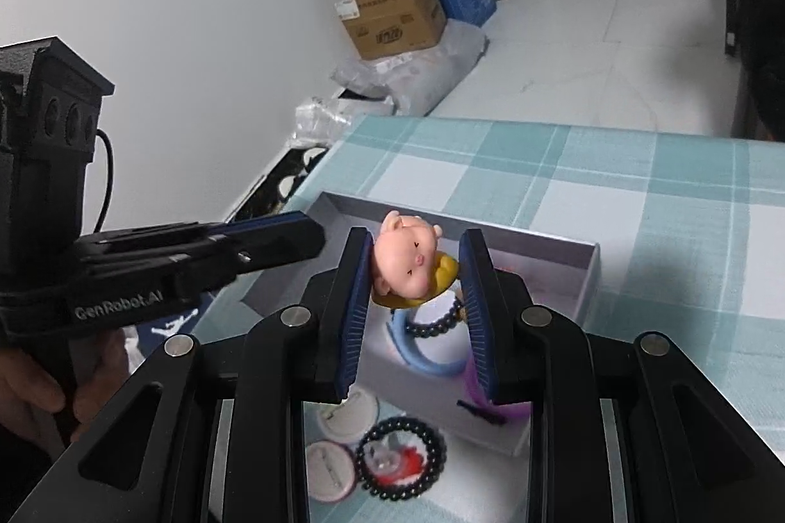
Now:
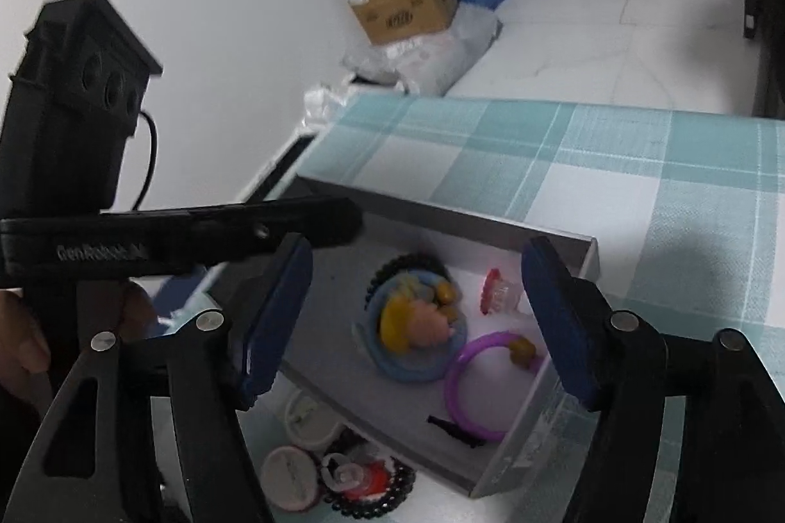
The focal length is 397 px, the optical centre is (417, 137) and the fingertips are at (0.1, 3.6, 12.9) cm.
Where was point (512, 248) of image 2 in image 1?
[526, 254]
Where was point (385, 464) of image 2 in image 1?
[417, 449]
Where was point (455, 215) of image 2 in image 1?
[467, 224]
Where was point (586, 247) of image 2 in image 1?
[591, 251]
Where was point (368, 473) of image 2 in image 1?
[403, 458]
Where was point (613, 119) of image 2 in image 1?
[604, 140]
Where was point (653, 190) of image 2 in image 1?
[640, 202]
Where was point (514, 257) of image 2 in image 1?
[530, 262]
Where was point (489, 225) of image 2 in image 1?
[501, 234]
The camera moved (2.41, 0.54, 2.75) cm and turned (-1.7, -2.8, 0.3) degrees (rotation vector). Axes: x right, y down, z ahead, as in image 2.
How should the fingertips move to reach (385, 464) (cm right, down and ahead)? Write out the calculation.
Match in image 1: (417, 449)
Lens distortion: too large to triangulate
Depth by eye ≈ 14.0 cm
Right of the camera ≈ -1.5 cm
Down from the camera ≈ 15.5 cm
From the fingertips = (right, down, depth) − fingertips = (-1.5, 15.5, 14.0) − (0.1, 3.6, 12.9) = (-1.6, 11.9, 1.1) cm
Is that point where the fingertips would close? no
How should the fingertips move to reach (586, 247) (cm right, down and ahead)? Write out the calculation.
Match in image 1: (591, 251)
Lens distortion: too large to triangulate
Depth by eye ≈ 12.7 cm
Right of the camera ≈ 6.0 cm
Down from the camera ≈ 3.9 cm
From the fingertips = (right, down, depth) − fingertips = (6.0, 3.9, 12.7) − (0.1, 3.6, 12.9) = (5.9, 0.3, -0.2) cm
Is that point where the fingertips would close? no
